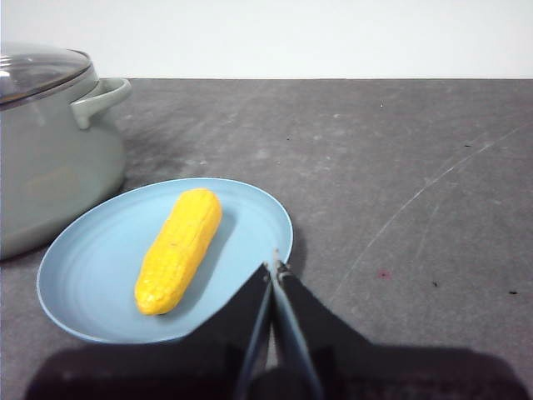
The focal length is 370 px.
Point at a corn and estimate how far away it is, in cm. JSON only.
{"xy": [179, 248], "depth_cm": 27.8}
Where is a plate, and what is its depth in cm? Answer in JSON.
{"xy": [92, 251], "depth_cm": 32.6}
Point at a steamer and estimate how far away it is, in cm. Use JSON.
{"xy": [50, 167], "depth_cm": 31.0}
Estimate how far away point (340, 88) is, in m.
0.689
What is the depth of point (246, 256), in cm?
31.4
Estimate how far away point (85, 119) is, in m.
0.326
